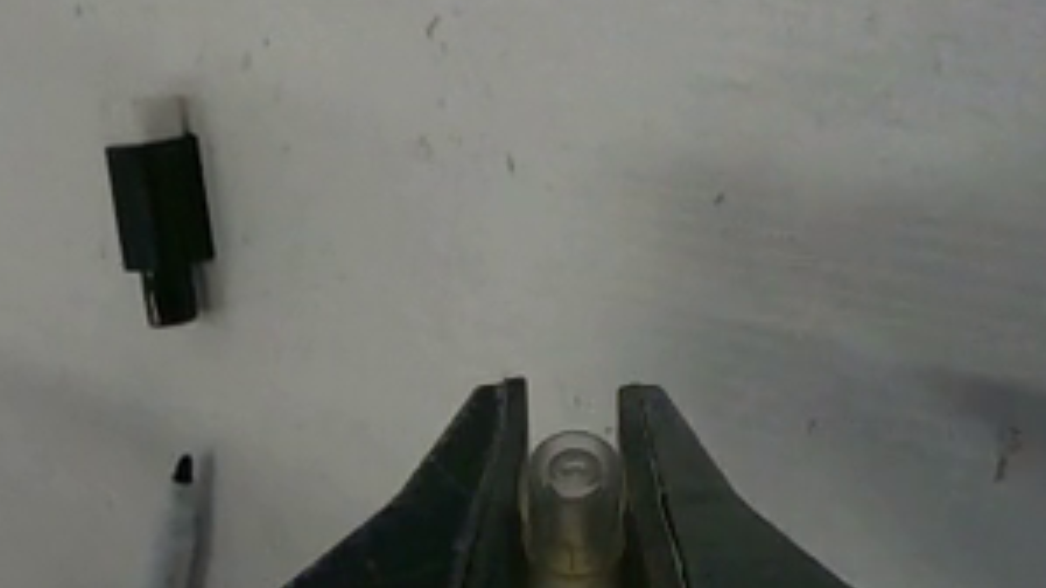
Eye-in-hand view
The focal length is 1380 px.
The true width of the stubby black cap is 1.5cm.
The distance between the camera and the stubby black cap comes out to 23.9cm.
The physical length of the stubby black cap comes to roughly 3.2cm.
